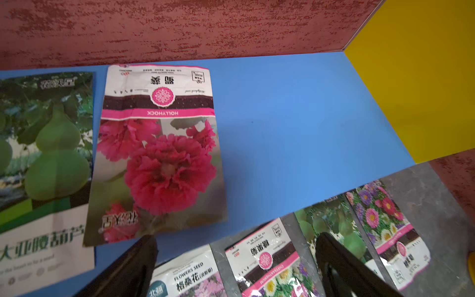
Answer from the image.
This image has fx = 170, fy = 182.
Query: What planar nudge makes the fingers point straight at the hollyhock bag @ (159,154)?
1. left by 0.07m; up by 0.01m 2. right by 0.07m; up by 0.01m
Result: 1
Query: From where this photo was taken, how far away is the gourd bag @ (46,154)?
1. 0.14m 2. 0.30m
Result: 1
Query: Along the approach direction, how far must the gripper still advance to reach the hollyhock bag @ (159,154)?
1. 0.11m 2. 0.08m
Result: 2
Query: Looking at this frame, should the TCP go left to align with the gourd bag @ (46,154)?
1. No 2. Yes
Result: 2
